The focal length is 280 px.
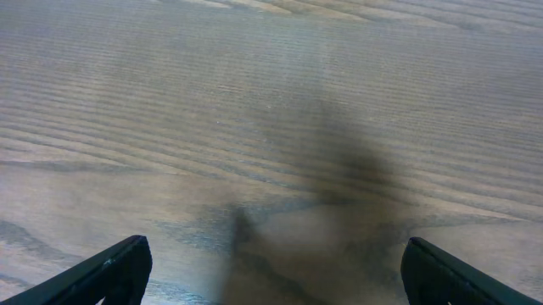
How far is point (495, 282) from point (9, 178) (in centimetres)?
27.3

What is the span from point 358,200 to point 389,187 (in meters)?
0.024

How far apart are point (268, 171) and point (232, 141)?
3.6cm

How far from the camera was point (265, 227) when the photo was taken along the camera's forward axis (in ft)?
0.577

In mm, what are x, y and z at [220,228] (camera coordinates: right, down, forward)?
(-34, 48, 176)

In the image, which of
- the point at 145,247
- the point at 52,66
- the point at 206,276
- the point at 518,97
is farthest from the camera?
the point at 52,66

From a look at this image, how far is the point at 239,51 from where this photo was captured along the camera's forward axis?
9.72 inches

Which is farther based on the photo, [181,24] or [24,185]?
[181,24]

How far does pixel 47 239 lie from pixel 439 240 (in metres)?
0.248

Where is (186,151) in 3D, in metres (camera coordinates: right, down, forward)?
(-0.064, -0.002, 0.202)

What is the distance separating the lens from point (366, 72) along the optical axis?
0.233 meters

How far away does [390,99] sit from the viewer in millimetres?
220

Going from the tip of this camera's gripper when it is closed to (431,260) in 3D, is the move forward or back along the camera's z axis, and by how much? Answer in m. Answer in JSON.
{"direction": "back", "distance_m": 0.017}

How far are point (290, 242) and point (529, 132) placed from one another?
197 mm

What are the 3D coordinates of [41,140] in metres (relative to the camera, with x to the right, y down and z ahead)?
(-0.177, -0.010, 0.208)

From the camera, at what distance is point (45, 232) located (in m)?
0.177

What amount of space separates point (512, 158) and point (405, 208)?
9.2 cm

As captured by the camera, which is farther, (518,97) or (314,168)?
(518,97)

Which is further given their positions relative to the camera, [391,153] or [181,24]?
[181,24]

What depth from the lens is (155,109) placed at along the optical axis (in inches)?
8.62

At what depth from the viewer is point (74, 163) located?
0.199 meters

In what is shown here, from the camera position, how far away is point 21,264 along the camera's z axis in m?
0.168

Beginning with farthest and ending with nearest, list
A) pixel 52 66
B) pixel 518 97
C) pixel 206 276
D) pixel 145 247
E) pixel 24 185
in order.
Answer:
pixel 52 66 > pixel 518 97 > pixel 24 185 > pixel 206 276 > pixel 145 247

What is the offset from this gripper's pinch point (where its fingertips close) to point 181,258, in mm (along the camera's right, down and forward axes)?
(-56, 31, 73)

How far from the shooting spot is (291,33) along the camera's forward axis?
10.08 inches

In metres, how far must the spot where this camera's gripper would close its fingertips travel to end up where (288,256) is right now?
0.079

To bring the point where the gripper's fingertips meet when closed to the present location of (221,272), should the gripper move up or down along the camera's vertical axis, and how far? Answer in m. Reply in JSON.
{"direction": "down", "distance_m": 0.038}
